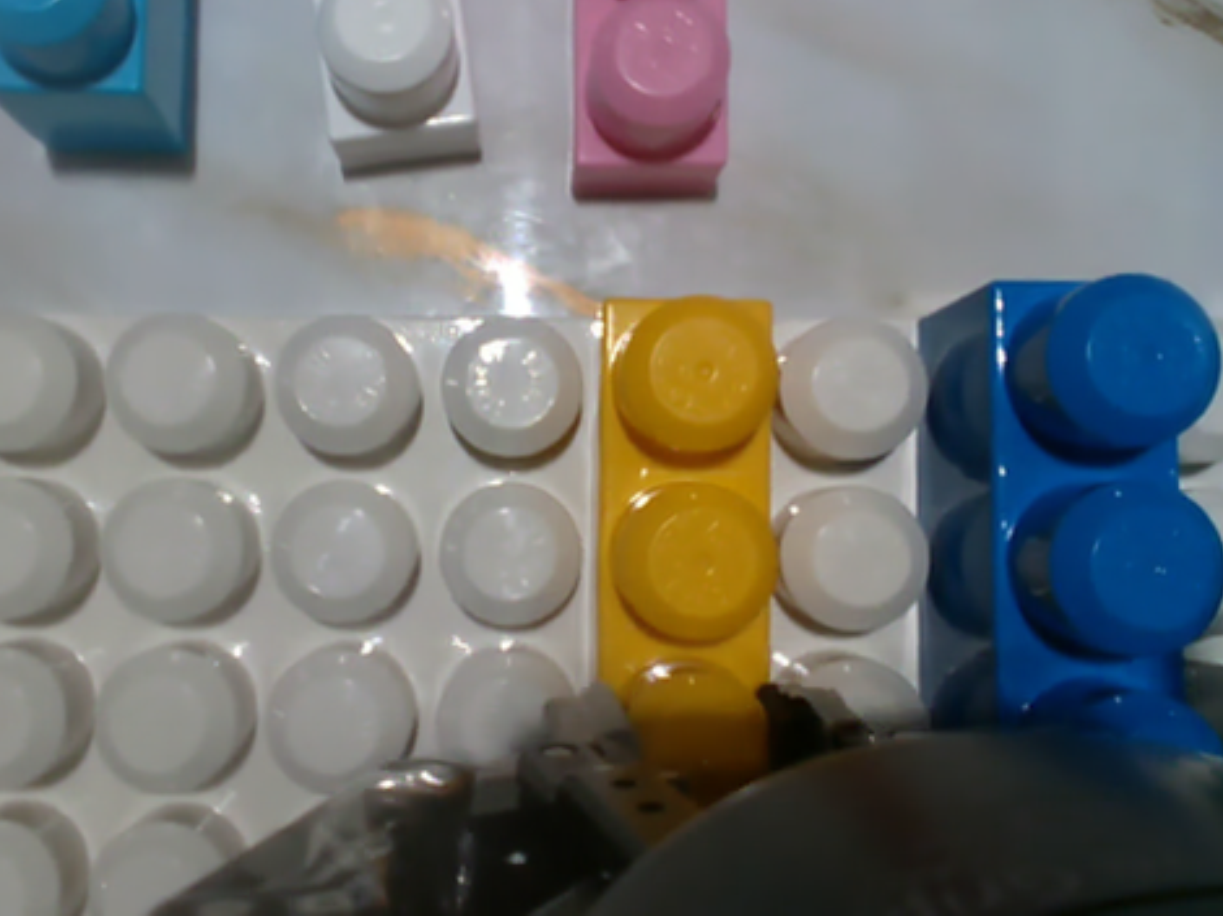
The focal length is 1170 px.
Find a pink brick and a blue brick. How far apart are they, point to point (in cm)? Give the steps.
Pink brick: at (651, 22), depth ≈ 22.5 cm
Blue brick: at (1078, 555), depth ≈ 18.1 cm
Difference in the image plane ≈ 11.4 cm
Depth difference = 22.5 − 18.1 = 4.4 cm
Total distance = √(difference in the image plane² + depth difference²) = √(11.4² + 4.4²) = 12.2 cm
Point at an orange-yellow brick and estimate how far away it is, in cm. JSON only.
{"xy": [685, 555], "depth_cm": 19.4}
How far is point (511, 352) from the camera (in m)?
0.222
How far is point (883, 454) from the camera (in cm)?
23.5
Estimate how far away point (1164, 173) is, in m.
0.258
